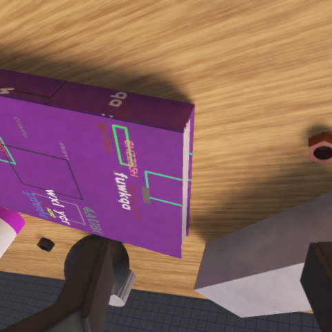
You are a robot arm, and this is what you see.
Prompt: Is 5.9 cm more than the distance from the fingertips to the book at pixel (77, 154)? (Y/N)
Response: N

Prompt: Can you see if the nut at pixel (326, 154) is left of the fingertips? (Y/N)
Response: N

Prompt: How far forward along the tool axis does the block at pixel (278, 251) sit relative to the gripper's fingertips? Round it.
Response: 6 cm

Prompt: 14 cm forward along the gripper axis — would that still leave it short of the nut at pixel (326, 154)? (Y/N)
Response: N

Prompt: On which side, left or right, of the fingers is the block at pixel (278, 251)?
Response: right

